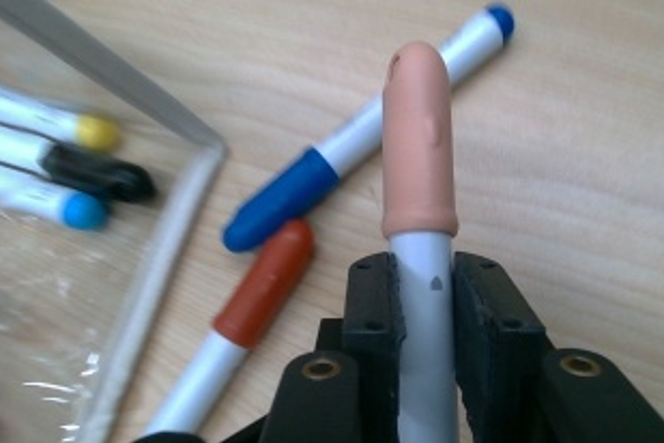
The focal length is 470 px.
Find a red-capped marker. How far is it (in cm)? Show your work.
Location: (243, 317)
Edges: (215, 321), (253, 346)
Span in pixels = √((253 - 215)² + (346 - 321)²) = 45 px
Actual span ≈ 1.5 cm
Distance = focal length · actual span / span in pixels = 470 · 1.5 / 45 = 15.7 cm
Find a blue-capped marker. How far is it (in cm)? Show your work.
Location: (20, 192)
Edges: (8, 207), (19, 173)
Span in pixels = √((19 - 8)² + (207 - 173)²) = 36 px
Actual span ≈ 1.5 cm
Distance = focal length · actual span / span in pixels = 470 · 1.5 / 36 = 19.6 cm
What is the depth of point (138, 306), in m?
0.172
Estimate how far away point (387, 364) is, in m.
0.074
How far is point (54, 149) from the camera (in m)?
0.183
